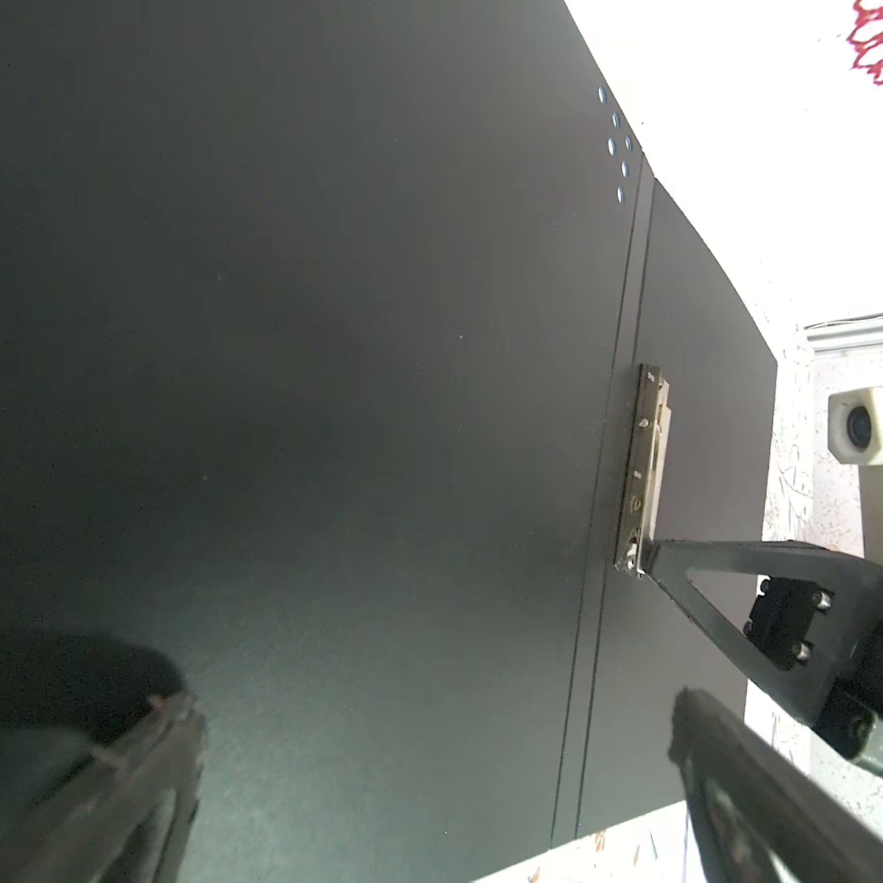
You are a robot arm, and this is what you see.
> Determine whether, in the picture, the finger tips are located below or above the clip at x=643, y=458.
below
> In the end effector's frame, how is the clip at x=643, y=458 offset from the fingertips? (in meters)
0.101 meters right, 0.031 meters down and 0.152 meters forward
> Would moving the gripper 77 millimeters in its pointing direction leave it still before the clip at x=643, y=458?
yes
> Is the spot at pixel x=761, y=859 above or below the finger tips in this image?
below
